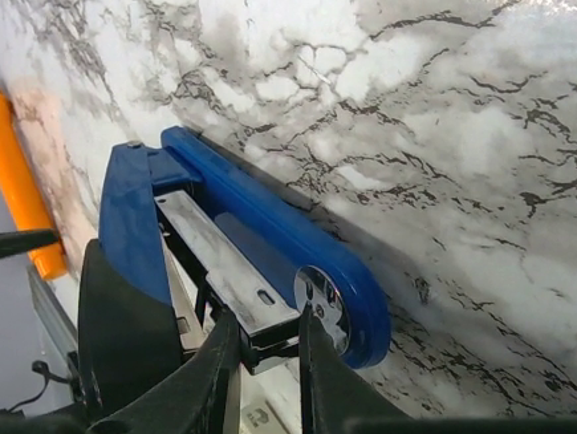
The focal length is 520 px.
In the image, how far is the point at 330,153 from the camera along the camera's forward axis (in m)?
0.169

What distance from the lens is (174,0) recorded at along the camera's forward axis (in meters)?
0.231

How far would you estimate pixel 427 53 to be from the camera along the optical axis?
0.433 feet

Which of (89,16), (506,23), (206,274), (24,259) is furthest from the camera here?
(24,259)

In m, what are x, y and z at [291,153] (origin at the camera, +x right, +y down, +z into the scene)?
(0.001, -0.022, 0.185)

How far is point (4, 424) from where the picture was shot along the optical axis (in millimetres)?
34

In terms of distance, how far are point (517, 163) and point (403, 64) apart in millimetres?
41

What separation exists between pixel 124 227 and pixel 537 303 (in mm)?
135

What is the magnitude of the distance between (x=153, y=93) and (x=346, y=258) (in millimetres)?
165

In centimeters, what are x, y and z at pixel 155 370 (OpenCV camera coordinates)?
(-3.6, 4.2, 13.9)

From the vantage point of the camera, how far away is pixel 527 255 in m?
0.119

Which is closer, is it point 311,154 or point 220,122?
point 311,154

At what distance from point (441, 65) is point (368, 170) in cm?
3.8

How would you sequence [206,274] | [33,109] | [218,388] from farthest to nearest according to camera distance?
[33,109] → [206,274] → [218,388]

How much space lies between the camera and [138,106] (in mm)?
287

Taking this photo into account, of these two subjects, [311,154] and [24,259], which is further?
[24,259]

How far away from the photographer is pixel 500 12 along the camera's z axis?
115mm

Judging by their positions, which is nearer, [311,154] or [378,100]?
[378,100]

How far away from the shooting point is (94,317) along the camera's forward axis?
6.11 inches

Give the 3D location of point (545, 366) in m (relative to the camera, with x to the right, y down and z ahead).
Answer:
(0.061, 0.036, 0.120)

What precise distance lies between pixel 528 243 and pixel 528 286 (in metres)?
0.010

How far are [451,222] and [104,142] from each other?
273 millimetres

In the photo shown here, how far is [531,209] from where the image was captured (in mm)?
117
